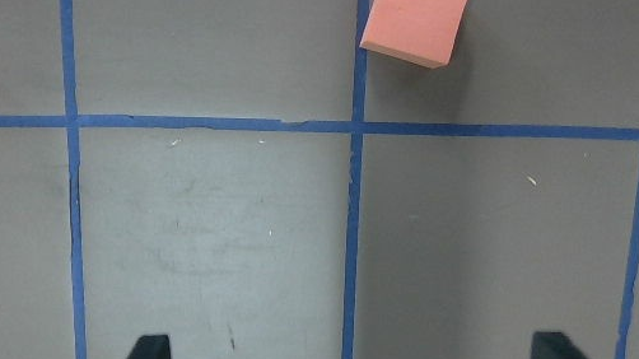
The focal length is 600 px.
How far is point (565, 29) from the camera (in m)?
0.474
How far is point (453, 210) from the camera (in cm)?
50.3
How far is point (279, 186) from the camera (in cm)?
50.4
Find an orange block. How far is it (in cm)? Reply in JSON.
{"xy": [416, 12], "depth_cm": 41.8}
